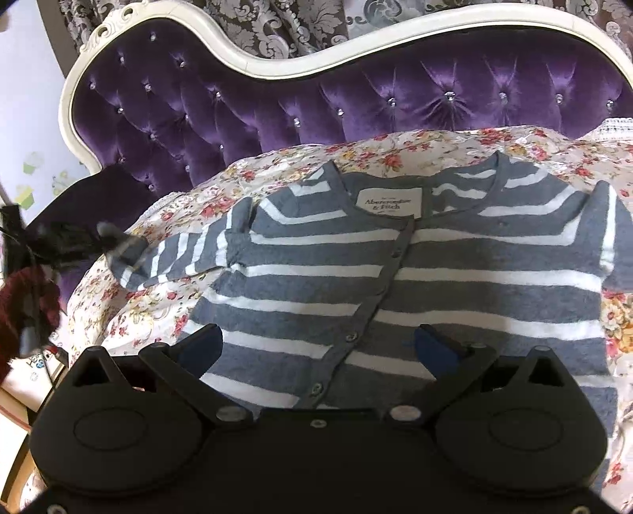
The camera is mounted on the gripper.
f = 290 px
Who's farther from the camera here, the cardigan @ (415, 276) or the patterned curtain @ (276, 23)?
patterned curtain
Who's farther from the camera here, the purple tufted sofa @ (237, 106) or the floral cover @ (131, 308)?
purple tufted sofa
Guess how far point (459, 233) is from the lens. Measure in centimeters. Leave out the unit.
20.5
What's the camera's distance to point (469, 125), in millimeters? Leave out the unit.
356
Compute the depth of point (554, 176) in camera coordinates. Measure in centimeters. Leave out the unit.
21.1
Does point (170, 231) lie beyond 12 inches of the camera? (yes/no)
yes
